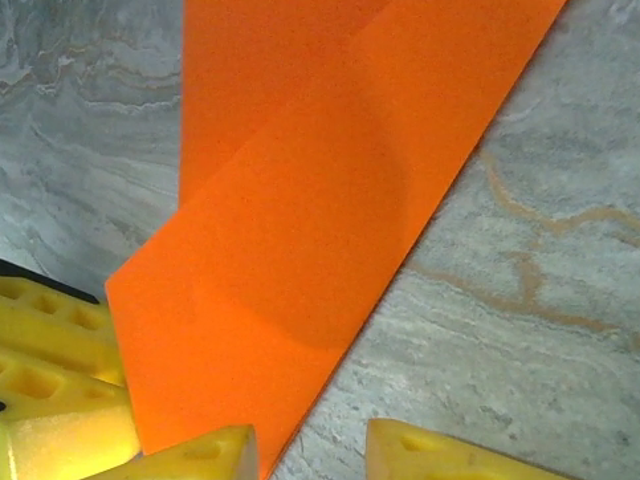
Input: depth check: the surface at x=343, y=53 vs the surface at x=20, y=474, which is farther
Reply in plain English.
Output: Ranking the surface at x=343, y=53 and the surface at x=20, y=474 by depth, the farther comes out as the surface at x=20, y=474.
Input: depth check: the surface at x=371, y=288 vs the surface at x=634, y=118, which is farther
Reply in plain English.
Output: Ranking the surface at x=371, y=288 and the surface at x=634, y=118 by depth, the farther comes out as the surface at x=371, y=288.
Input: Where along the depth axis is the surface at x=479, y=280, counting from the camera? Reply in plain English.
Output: The depth at the surface at x=479, y=280 is 3.5 inches.
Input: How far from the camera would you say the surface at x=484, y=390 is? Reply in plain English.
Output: In this image, the depth of the surface at x=484, y=390 is roughly 3.6 inches.
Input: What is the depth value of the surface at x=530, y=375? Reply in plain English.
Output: From the lens, the surface at x=530, y=375 is about 3.4 inches away.
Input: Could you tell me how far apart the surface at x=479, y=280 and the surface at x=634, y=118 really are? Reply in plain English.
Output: The segment joining the surface at x=479, y=280 and the surface at x=634, y=118 has a length of 1.3 inches.
